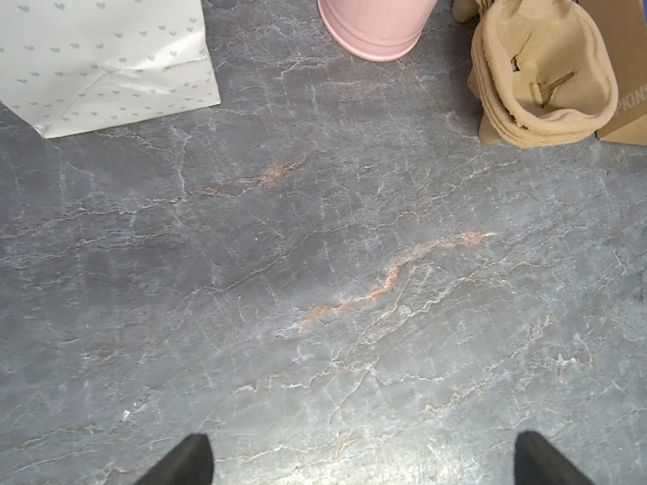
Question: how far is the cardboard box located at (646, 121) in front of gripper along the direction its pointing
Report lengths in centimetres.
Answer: 25.4 cm

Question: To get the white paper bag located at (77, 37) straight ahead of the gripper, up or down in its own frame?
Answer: up

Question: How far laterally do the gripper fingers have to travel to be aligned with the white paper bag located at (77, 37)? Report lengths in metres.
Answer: left: 0.127 m

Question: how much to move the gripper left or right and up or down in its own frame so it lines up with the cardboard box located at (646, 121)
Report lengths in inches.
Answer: right: 10.1 in / up: 2.1 in

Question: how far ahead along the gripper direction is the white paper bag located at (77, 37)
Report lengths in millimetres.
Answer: 125 mm

